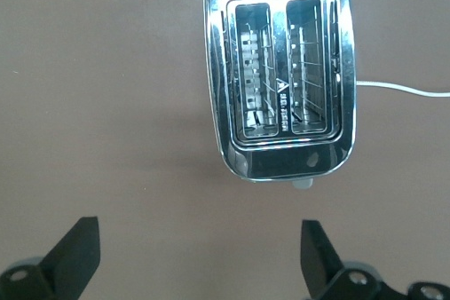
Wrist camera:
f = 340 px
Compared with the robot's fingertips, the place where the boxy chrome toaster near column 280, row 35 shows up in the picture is higher.
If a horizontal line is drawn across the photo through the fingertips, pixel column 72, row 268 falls below it.
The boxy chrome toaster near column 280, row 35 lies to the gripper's right.
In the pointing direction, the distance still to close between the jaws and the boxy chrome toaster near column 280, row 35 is 21 centimeters.
